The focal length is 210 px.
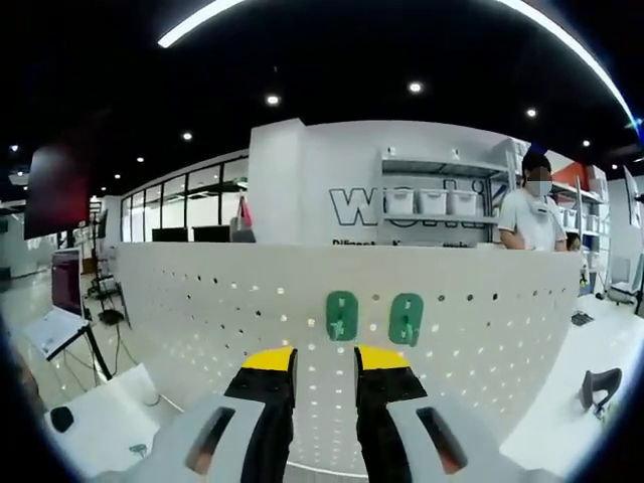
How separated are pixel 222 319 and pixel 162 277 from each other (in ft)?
0.39

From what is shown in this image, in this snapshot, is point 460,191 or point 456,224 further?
point 456,224

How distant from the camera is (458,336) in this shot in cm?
14.2

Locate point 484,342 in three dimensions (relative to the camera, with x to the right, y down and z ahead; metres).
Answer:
(0.141, 0.083, 0.136)

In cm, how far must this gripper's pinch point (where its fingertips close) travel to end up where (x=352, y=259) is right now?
5.7

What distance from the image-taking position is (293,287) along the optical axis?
172mm

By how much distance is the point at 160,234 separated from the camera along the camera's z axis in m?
2.17

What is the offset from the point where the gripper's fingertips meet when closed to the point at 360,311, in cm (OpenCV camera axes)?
(1.6, -0.6, 3.3)

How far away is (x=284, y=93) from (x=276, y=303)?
10.048 ft

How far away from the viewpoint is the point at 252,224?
2.62 meters

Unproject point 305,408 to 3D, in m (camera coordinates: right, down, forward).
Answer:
(-0.022, 0.177, 0.187)

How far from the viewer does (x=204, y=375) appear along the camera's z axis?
226 mm

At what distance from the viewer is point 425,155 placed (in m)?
2.28

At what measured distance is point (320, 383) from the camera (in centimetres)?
17.8

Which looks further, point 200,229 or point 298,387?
point 200,229

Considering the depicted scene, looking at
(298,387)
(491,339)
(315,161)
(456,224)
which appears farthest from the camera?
(315,161)

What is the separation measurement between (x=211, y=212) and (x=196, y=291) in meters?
4.07

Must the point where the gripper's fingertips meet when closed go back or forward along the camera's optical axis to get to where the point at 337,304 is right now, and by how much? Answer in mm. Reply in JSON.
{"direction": "forward", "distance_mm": 37}

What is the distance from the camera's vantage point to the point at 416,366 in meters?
0.15

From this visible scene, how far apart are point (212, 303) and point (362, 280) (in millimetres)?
158

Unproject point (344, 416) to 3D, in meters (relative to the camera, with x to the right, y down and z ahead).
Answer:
(0.021, 0.181, 0.177)

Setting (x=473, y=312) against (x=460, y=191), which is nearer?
(x=473, y=312)

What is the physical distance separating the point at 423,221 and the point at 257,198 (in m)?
2.07

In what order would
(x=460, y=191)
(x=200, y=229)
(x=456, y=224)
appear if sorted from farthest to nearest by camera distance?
1. (x=200, y=229)
2. (x=456, y=224)
3. (x=460, y=191)

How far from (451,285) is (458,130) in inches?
121.78

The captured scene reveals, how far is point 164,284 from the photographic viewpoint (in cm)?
22.3

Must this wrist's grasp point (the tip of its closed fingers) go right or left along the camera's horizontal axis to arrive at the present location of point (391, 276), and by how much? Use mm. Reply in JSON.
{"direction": "right", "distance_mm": 38}
